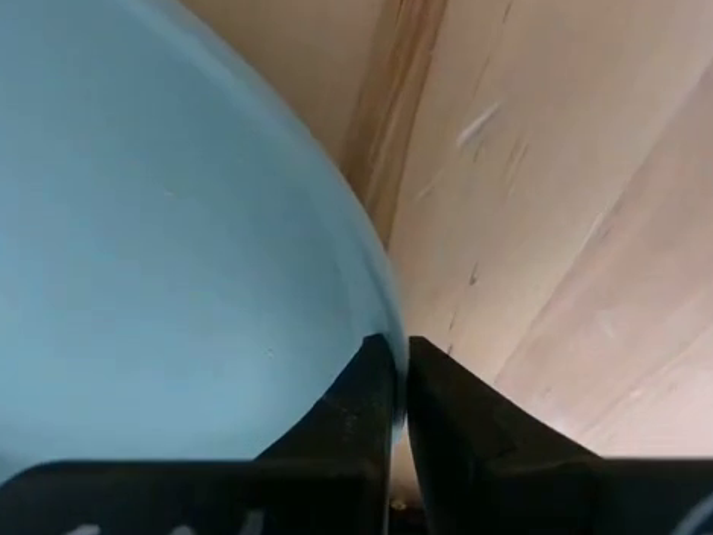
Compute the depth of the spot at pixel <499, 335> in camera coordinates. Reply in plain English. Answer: Around 129 millimetres.
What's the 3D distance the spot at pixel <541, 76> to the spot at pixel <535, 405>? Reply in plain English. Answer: Roughly 111 millimetres in a straight line.
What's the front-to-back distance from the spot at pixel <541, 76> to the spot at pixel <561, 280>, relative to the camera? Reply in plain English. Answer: About 35 millimetres further away.
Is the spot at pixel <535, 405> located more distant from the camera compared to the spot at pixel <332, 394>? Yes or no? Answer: Yes
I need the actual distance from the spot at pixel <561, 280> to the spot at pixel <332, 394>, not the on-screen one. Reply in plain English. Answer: 67 millimetres
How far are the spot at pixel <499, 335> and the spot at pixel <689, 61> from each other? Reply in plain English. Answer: The distance is about 73 millimetres.
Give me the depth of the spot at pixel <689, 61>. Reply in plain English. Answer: Approximately 78 millimetres.
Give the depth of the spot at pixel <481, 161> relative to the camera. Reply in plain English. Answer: 91 millimetres, roughly.
